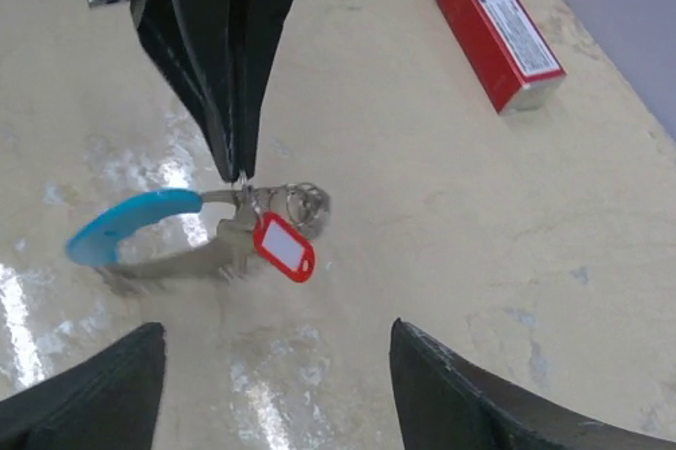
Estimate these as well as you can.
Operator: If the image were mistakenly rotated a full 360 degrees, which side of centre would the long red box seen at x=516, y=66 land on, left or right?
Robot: right
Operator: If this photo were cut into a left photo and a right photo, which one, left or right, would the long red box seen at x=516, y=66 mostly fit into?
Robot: right
